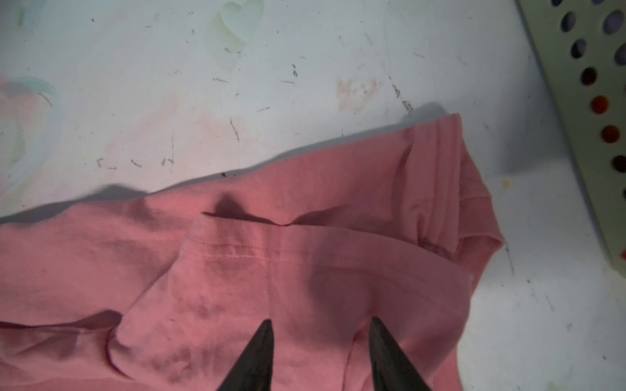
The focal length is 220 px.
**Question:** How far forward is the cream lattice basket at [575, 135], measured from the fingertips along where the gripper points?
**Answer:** Around 69 mm.

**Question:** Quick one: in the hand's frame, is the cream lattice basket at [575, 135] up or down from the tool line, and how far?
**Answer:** Up 63 mm.

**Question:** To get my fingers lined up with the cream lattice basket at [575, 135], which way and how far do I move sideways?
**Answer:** Right 154 mm.

